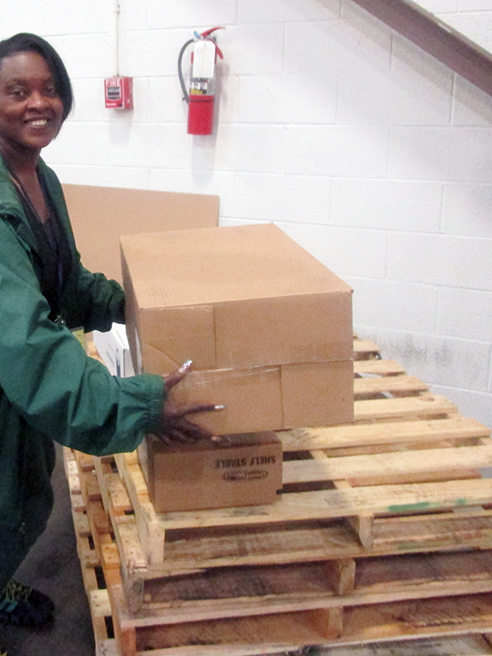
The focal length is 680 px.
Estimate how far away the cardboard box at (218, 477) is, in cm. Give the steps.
Edges: (139, 465), (282, 460)
Real span ≈ 28.9 cm
Span in the image = √((282 − 139)² + (465 − 460)²) = 143 px
Depth = focal length × real span ÷ span in the image = 680 × 28.9 ÷ 143 = 137.4 cm
